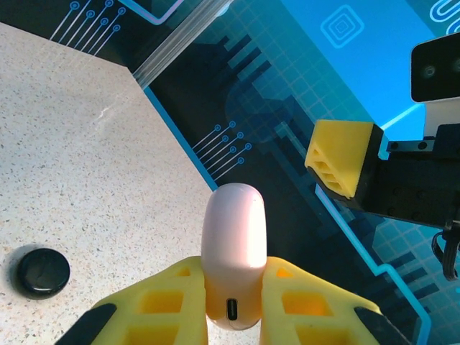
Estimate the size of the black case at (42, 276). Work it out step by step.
True span ≈ 4.6 cm
Edge pixels: (42, 248), (42, 297)
Span in the image = 297 - 248 = 49 px
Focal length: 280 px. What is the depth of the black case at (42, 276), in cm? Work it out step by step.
Depth = focal length · true span / span in the image = 280 · 4.6 / 49 = 26.3 cm
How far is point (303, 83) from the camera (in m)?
0.68
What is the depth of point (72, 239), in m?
0.33
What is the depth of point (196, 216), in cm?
58.0
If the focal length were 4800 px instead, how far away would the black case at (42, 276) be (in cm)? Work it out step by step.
Depth = focal length · true span / span in the image = 4800 · 4.6 / 49 = 450.6 cm
